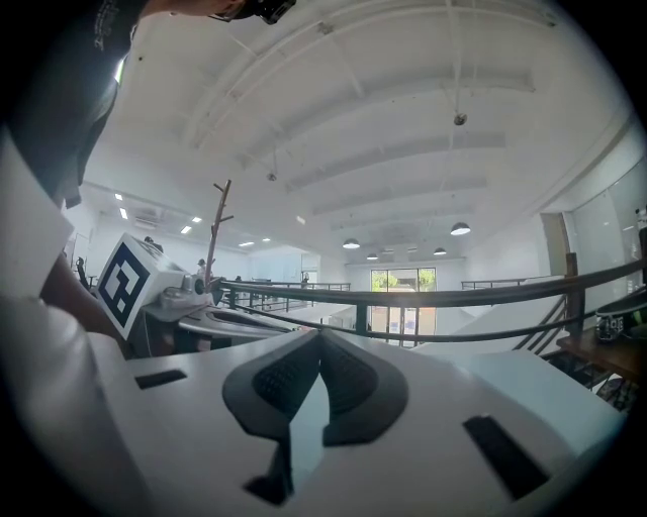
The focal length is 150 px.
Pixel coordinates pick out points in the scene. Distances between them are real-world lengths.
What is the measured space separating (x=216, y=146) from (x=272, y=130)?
1.24m

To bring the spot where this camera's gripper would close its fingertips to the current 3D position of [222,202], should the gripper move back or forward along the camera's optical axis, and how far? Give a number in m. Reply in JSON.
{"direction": "forward", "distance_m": 0.772}

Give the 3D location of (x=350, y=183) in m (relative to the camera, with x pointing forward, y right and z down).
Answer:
(3.838, 0.745, -1.948)

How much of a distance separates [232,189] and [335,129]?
286.3 centimetres

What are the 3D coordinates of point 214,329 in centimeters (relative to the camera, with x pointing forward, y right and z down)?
(9.8, -8.4, 5.8)

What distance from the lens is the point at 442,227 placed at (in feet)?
15.57

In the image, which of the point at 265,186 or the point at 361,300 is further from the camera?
the point at 265,186

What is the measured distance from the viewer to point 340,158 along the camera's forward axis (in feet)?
10.23

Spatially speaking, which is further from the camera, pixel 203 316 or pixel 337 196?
pixel 337 196

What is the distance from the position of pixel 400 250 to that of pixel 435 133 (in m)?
4.46

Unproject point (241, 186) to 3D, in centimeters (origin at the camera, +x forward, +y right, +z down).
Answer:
(346.8, -210.4, -179.3)

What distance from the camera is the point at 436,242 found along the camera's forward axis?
17.648ft

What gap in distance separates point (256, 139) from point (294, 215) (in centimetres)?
268.4

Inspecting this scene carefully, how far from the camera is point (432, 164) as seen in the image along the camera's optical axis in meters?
2.77

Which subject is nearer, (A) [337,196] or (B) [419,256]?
(A) [337,196]

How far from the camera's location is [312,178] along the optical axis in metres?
3.70

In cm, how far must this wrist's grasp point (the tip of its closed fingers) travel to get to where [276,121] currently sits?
326.2

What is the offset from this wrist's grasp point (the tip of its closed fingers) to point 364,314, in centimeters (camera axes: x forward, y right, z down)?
(69.7, 24.1, 27.7)

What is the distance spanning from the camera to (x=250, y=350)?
0.07 meters

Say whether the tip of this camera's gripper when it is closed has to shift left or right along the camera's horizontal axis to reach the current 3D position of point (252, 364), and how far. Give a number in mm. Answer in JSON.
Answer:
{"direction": "left", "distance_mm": 24}

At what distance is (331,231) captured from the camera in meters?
5.96

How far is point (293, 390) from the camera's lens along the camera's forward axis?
7.2 cm

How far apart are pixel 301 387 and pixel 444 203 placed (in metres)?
5.52

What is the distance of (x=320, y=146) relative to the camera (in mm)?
2814

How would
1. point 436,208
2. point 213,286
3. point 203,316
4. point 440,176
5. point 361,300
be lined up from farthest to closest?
point 436,208 > point 440,176 > point 213,286 > point 361,300 > point 203,316

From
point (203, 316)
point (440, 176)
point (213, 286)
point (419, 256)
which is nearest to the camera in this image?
point (203, 316)

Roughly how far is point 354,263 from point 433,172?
4356 millimetres
